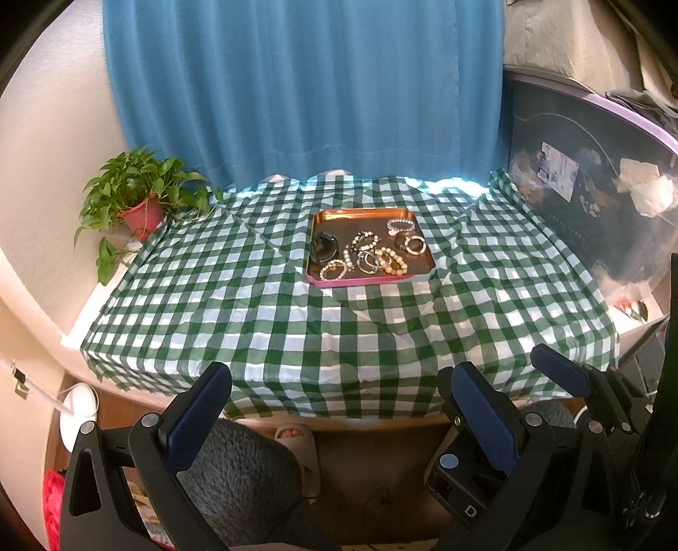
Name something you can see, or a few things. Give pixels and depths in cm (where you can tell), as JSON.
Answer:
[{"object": "beige bead bracelet", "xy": [392, 261]}, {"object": "potted green plant", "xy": [140, 199], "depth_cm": 58.0}, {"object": "copper-coloured tray", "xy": [360, 214], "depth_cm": 64.6}, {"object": "pearl bracelet", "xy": [332, 267]}, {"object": "green-and-white checked tablecloth", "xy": [297, 331], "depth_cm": 42.2}, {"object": "blue curtain", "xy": [297, 85], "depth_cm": 56.0}]

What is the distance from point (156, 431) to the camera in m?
0.067

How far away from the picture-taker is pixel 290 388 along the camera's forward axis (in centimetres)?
37.7

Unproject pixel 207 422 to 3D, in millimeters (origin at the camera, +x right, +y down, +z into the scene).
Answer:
(-57, 58, 90)

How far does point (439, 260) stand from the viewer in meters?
0.509

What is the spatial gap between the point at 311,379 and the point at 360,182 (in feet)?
2.073

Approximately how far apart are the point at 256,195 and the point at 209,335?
52.3cm

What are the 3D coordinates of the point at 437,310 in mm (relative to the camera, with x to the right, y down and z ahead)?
(170, 41, 428)

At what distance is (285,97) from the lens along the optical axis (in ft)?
1.920

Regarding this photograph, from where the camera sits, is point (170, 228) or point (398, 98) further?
point (170, 228)

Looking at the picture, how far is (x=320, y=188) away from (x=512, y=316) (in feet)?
2.093

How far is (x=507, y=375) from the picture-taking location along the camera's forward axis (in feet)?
1.160

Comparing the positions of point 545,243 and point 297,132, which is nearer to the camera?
point 545,243

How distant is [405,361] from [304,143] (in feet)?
2.190

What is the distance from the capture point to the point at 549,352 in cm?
13.1

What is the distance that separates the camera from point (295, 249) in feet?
1.831

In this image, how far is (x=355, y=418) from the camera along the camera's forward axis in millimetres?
463

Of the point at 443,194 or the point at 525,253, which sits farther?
the point at 443,194
